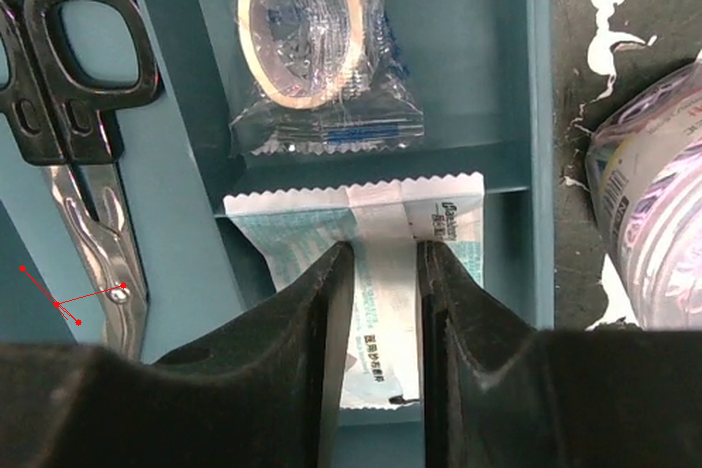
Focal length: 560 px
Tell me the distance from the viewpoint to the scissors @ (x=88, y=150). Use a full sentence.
The range from the camera to the scissors @ (x=88, y=150) is 14.4 cm.
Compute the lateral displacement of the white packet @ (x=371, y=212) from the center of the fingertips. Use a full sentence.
Centering the tool tip on the white packet @ (x=371, y=212) calls for a sideways translation of 0.2 cm to the left.
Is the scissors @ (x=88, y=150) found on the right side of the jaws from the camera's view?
nope
